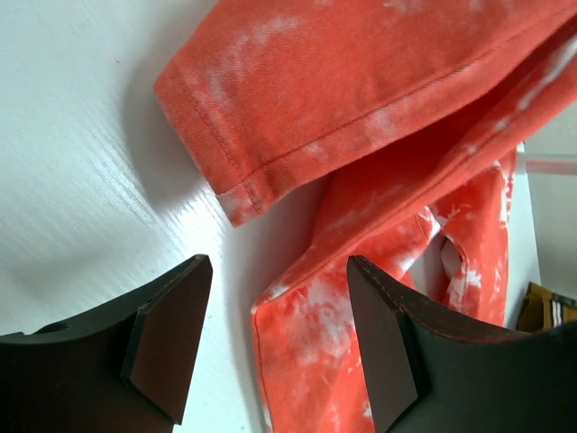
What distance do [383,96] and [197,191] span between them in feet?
0.322

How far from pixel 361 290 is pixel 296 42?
9.9 cm

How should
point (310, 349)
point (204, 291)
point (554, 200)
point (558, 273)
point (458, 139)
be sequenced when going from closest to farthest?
point (204, 291), point (458, 139), point (310, 349), point (554, 200), point (558, 273)

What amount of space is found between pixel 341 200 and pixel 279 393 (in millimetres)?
127

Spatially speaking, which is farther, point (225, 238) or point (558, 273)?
point (558, 273)

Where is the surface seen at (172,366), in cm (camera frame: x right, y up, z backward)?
(-3.4, -4.2, -10.1)

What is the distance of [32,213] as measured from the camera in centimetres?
13.2

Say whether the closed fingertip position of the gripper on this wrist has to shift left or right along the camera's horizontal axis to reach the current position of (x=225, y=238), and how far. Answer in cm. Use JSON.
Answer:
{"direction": "left", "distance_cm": 2.9}

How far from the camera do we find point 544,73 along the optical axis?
0.480 feet

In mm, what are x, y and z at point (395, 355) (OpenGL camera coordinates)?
(24, -31, -81)

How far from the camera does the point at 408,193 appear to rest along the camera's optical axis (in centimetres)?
17.0

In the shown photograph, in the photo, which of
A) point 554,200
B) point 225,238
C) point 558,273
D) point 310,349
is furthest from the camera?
point 558,273

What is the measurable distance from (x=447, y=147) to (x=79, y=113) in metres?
0.164

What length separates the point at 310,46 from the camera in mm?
141

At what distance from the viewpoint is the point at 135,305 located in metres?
0.089

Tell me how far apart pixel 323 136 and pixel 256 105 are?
0.030 meters

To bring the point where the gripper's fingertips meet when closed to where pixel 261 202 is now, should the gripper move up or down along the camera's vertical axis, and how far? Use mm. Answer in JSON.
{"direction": "up", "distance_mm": 24}

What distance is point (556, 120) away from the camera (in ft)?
1.903

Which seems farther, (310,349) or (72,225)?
(310,349)

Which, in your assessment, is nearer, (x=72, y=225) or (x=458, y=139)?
(x=72, y=225)

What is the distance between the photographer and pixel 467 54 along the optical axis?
138 millimetres

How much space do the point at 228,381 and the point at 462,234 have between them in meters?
0.252

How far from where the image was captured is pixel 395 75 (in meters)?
0.142

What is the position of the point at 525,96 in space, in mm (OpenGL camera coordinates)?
(100, 53, -149)

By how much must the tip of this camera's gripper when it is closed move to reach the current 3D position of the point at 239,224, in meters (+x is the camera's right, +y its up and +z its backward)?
(-0.017, 0.015, -0.006)

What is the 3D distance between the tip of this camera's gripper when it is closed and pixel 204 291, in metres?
0.033

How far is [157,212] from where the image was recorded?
0.539 feet
